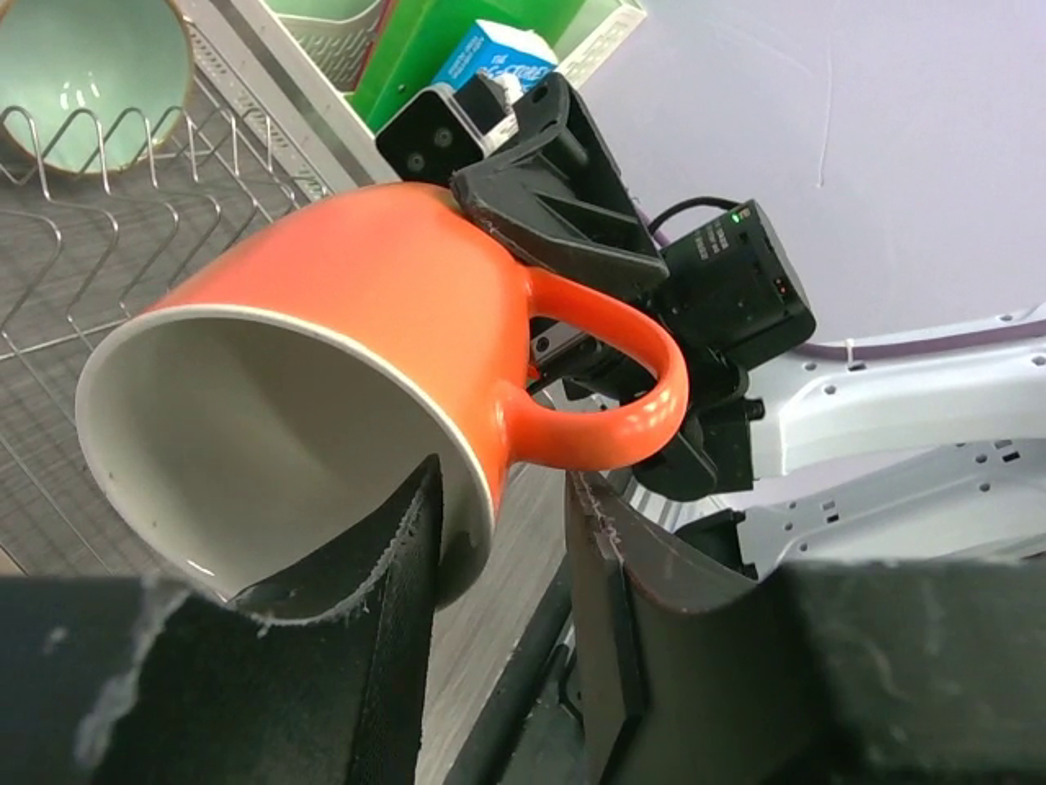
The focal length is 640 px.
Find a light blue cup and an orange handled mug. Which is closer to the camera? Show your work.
Light blue cup: pixel (103, 58), depth ~ 37.3 cm
Orange handled mug: pixel (350, 344), depth ~ 10.3 cm
Depths: 10.3 < 37.3
Answer: orange handled mug
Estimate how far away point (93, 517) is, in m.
0.318
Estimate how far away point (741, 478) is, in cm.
34.5
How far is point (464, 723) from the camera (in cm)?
40.1
